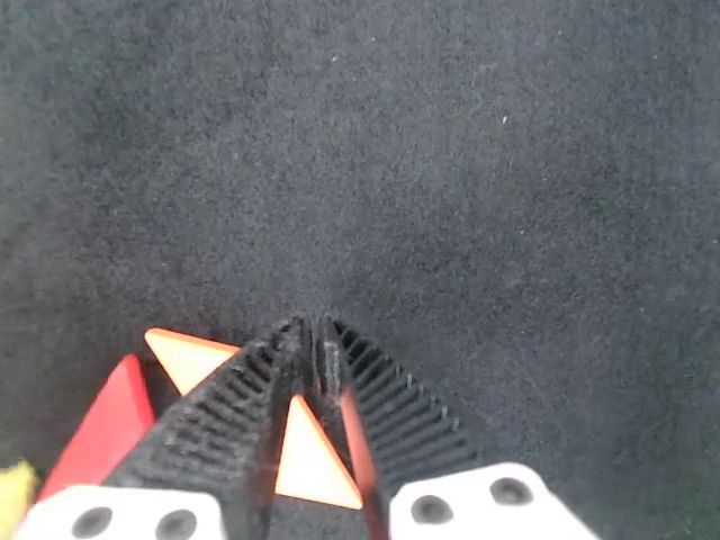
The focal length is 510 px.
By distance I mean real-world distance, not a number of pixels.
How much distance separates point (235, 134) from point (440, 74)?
0.186 ft

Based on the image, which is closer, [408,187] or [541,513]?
[541,513]

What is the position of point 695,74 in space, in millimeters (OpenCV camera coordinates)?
(94, -51, 139)

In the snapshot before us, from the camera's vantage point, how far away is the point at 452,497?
0.248 feet

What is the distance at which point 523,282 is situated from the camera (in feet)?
0.469

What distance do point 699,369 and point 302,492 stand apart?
119 mm

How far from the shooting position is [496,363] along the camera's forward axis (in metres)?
0.145

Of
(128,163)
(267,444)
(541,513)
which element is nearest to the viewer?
(541,513)

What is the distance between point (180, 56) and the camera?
0.133 m

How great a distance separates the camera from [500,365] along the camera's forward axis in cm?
14.5

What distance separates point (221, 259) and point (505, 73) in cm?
9.1

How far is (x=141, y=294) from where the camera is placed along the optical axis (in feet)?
0.456

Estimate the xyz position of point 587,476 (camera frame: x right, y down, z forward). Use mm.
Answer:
(68, 62, 150)

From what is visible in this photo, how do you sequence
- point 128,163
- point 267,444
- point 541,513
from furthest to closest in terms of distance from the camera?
point 128,163 → point 267,444 → point 541,513

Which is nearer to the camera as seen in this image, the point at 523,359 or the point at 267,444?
the point at 267,444

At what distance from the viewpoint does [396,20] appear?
0.441 feet

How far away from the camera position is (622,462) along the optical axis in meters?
0.150

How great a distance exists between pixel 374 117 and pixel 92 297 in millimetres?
90

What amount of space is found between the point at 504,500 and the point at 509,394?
0.072m

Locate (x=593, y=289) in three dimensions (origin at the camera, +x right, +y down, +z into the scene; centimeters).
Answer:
(6.7, 0.8, 14.4)

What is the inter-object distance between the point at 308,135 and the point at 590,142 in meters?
0.076

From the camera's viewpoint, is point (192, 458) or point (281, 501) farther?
point (281, 501)

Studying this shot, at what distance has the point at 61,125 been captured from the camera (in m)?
0.134
